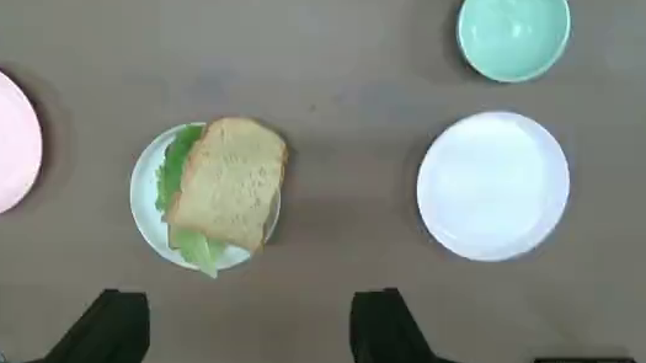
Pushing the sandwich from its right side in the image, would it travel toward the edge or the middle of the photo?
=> the edge
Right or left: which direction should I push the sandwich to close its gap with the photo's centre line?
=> right
